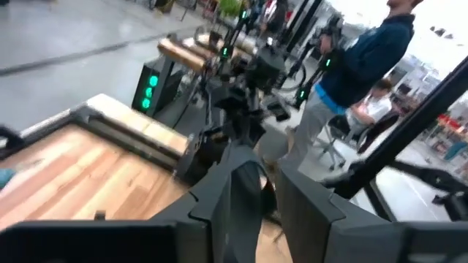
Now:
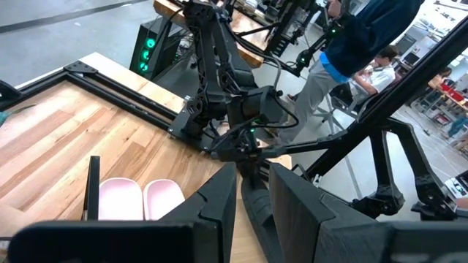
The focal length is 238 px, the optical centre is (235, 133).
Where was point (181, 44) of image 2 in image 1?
[182, 80]
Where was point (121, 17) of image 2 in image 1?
[124, 56]
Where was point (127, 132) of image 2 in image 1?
[131, 176]
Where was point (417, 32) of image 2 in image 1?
[407, 65]
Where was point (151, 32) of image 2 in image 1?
[154, 71]
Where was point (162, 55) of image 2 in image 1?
[164, 92]
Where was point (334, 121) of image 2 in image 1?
[335, 152]
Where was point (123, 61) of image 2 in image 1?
[125, 98]
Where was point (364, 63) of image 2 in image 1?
[360, 96]
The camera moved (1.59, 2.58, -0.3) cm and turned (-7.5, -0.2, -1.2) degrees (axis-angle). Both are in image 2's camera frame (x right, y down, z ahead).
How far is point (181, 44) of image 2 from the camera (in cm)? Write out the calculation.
In image 1: (182, 80)
Lens distortion: small
Without the rotation = (182, 80) rotated by (7.5, 0.2, 1.2) degrees = (182, 45)
Parallax in x = 182 - 181 = 1 px, too small to triangulate
Depth ≈ 238.4 cm
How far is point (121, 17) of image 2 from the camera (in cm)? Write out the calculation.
In image 1: (124, 56)
Lens distortion: small
Without the rotation = (124, 56) rotated by (7.5, 0.2, 1.2) degrees = (121, 18)
Parallax in y = 18 - 17 = 1 px, too small to triangulate
Depth ≈ 301.4 cm
